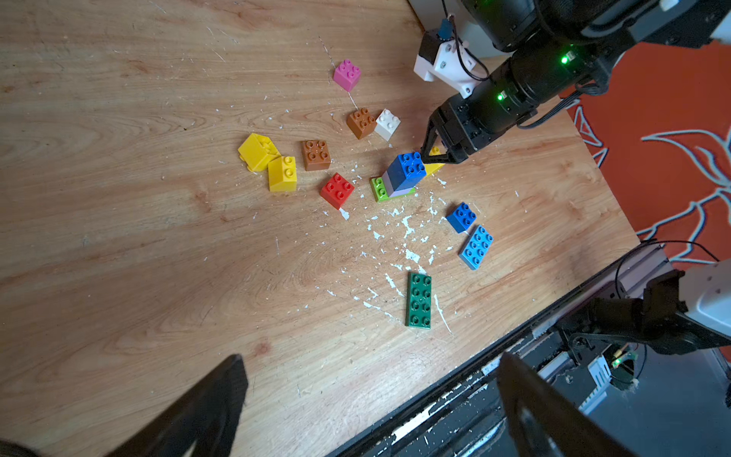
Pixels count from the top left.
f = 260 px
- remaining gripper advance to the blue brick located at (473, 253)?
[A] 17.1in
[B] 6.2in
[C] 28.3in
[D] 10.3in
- [D] 10.3in
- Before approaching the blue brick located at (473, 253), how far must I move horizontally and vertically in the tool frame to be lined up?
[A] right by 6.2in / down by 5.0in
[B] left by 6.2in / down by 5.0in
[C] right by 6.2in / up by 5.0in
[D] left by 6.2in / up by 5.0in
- [A] right by 6.2in / down by 5.0in
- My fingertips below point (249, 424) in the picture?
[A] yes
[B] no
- [B] no
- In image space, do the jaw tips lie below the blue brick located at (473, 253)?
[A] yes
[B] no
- [A] yes
